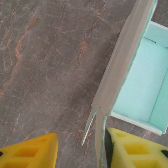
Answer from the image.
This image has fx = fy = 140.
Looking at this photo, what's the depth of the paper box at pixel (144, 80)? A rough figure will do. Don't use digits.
Twenty-four centimetres.
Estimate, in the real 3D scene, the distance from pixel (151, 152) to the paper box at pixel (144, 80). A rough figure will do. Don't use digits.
Nineteen centimetres.
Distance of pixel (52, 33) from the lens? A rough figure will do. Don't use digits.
Twenty-four centimetres.
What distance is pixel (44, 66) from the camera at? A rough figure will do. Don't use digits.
Twenty-three centimetres.
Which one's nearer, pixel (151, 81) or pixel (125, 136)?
Pixel (125, 136).
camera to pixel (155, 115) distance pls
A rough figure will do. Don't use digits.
Twenty-two centimetres.
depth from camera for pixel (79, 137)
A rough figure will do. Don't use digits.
Twenty-three centimetres.
